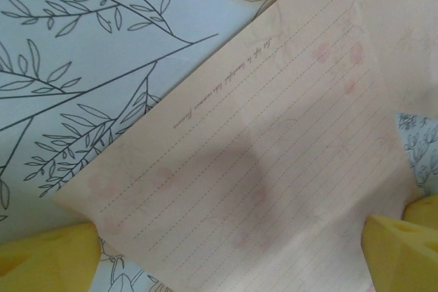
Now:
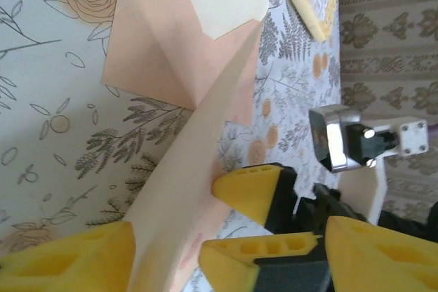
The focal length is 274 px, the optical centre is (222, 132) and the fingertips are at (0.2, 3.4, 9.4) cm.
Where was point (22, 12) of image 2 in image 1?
[172, 5]
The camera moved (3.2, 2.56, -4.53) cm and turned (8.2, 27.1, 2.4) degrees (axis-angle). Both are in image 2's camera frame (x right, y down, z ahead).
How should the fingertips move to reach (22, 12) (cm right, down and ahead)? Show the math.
Same point in image 1: (172, 5)
Lens distortion: small
Without the rotation = (172, 5) rotated by (-8.2, -27.1, -2.4) degrees = (15, 33)
Shift in y = 33 − 12 = 21 px
Pixels from centre = 33 − 132 = -99 px
Depth = (focal length × move down − pixels from centre × move ahead) ÷ shift = (274 × 2.56 − (-99) × (-4.53)) ÷ 21 = (701.44 − 448.47) ÷ 21 = 252.97 ÷ 21 = 12.0 cm
Right of the camera = (x − centre x) × depth ÷ focal length = (22 − 222) × 12.0 ÷ 274 = -8.8 cm
Down from the camera = (y − centre y) × depth ÷ focal length = (12 − 132) × 12.0 ÷ 274 = -5.3 cm
Offset = (right, down, depth) − fingertips = (-8.8, -5.3, 12.0) − (0.2, 3.4, 9.4) = (-9.0, -8.7, 2.6) cm
Between the fingers? no
